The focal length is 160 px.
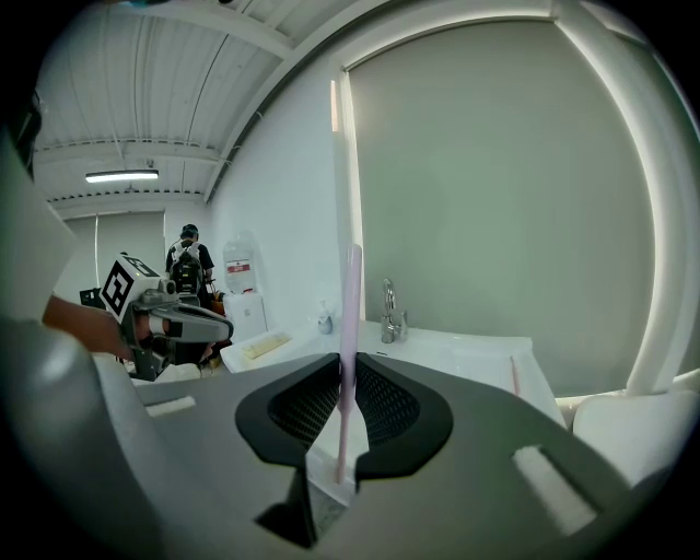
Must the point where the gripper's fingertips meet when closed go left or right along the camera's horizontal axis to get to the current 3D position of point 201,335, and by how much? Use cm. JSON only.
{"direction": "left", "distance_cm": 17.6}

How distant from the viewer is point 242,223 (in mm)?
1528

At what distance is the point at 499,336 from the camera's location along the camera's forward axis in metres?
0.52

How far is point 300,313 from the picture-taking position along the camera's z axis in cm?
101.0

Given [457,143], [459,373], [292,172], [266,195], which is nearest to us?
[459,373]

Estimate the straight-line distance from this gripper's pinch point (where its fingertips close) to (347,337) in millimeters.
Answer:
11

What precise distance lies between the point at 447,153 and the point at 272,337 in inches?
43.45

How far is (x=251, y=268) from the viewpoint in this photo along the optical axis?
1.37m

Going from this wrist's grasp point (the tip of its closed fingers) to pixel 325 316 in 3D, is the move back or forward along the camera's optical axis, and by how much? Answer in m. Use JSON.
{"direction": "forward", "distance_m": 0.608}

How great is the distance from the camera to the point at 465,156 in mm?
508

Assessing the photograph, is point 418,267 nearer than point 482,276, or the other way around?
point 482,276

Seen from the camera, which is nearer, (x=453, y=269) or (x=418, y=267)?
(x=453, y=269)

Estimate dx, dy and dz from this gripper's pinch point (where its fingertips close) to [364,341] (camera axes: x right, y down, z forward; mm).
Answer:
(61, 213, 524)

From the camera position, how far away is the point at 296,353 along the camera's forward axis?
59.8 centimetres

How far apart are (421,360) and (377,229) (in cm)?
60.6

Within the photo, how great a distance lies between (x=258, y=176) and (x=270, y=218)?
513mm

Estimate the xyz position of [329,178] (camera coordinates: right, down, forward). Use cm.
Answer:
(-10.5, -47.3, 73.8)

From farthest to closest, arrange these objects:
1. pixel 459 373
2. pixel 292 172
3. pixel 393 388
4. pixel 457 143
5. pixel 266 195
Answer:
1. pixel 266 195
2. pixel 292 172
3. pixel 457 143
4. pixel 459 373
5. pixel 393 388

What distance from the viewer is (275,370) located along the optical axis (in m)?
0.07

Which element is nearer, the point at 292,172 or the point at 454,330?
the point at 454,330

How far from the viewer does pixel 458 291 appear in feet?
1.99

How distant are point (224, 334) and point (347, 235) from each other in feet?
2.31

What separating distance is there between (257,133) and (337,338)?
2.04m

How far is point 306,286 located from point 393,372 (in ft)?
2.94

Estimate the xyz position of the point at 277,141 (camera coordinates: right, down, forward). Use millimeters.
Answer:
(-579, -1048, 1019)

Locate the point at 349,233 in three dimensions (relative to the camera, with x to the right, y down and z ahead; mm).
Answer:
(-9, -212, 819)

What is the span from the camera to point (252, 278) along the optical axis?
1.38 meters
